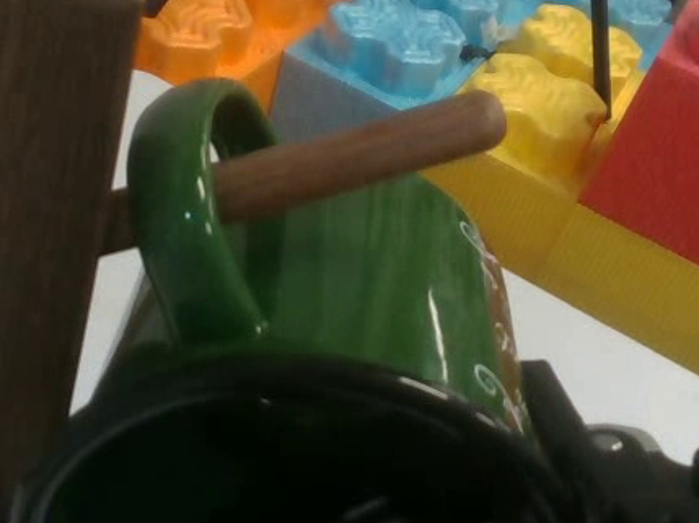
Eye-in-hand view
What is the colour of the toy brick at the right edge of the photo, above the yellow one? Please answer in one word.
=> Red
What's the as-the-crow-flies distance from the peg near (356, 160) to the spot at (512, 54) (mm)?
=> 877
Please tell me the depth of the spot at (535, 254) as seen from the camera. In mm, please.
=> 925
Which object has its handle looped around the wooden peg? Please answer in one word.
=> Mug
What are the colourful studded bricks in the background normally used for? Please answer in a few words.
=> Building toy structures
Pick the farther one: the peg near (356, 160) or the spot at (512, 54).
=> spot at (512, 54)
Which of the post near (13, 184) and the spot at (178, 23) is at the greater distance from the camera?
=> spot at (178, 23)
